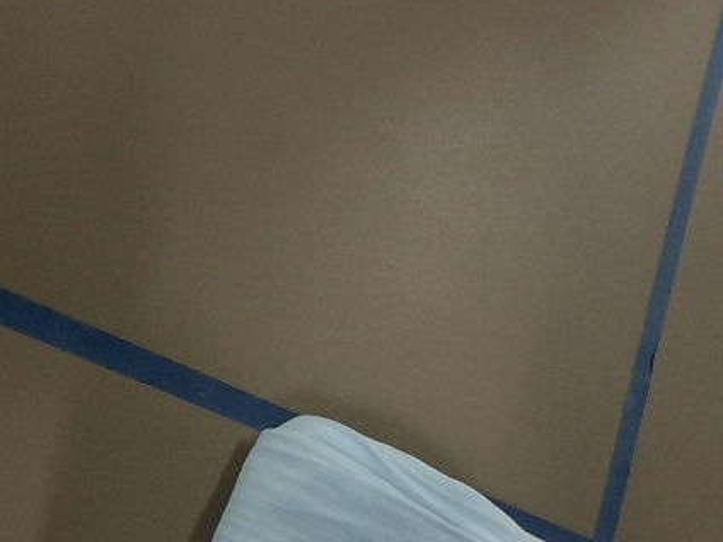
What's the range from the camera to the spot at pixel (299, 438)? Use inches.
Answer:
It's 9.8 inches away.
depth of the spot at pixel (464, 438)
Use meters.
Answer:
The camera is 0.285 meters from the spot at pixel (464, 438).
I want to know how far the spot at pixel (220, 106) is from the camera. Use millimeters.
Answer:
Maybe 269 millimeters.
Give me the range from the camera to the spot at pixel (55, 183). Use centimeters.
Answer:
24.3 centimeters from the camera.
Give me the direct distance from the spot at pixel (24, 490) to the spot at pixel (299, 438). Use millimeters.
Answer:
82 millimeters
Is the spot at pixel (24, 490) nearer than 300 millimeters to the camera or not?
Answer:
Yes.
